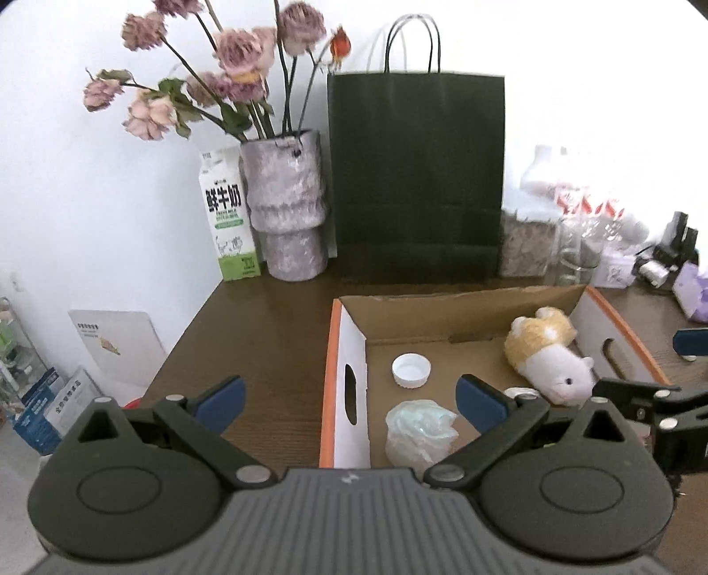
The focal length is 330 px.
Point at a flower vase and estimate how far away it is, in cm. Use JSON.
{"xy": [281, 168], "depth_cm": 44.5}
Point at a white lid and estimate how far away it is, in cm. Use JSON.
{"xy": [532, 208], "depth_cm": 45.2}
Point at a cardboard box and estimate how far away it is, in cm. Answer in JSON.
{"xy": [460, 332], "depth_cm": 39.8}
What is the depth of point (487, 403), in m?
0.106
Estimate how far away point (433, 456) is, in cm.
23.1
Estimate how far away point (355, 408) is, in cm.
29.2
